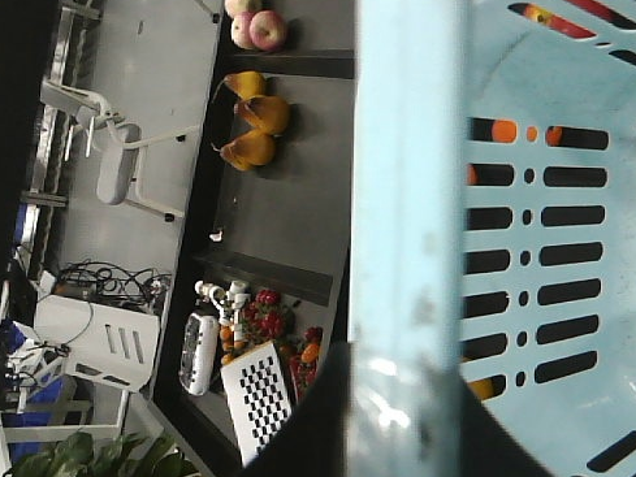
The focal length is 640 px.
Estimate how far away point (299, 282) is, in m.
1.16
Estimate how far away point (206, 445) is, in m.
1.29
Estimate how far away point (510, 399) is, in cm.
27.0
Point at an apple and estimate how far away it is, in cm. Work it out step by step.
Pixel: (268, 29)
Endpoints: (267, 11), (267, 51)
Span in pixels = 51 - 11 = 40 px
Physical span ≈ 7.8 cm
Distance from the camera = focal length * physical span / span in pixels = 640 * 7.8 / 40 = 124.8 cm
